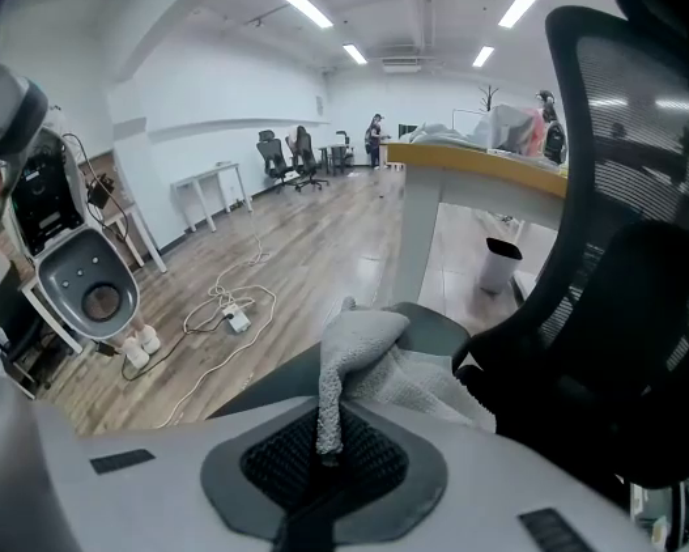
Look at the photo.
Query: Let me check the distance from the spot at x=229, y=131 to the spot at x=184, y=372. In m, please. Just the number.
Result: 3.50
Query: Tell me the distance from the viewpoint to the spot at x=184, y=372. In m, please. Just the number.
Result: 0.73
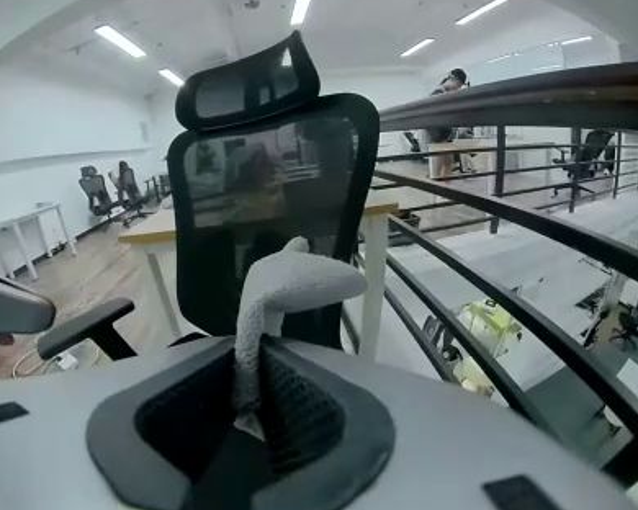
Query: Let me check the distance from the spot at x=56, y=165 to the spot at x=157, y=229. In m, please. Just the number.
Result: 3.88
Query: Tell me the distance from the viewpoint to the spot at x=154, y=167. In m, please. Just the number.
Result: 4.61
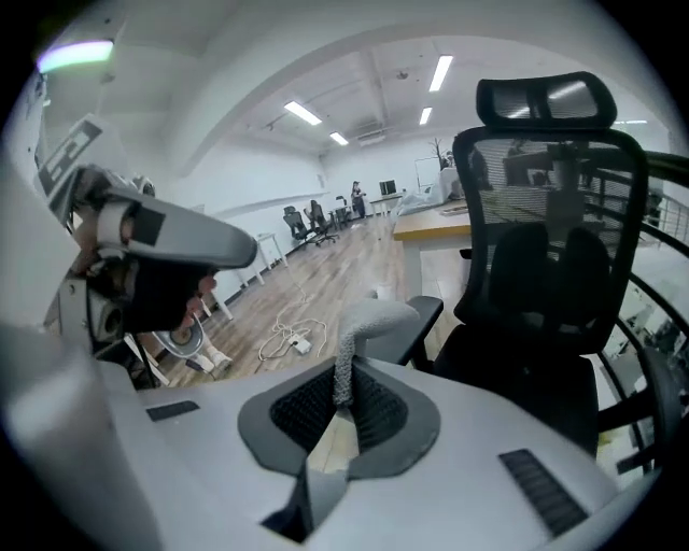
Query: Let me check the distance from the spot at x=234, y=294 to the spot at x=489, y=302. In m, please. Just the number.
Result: 3.22
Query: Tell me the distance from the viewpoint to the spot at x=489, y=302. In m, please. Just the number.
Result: 0.35
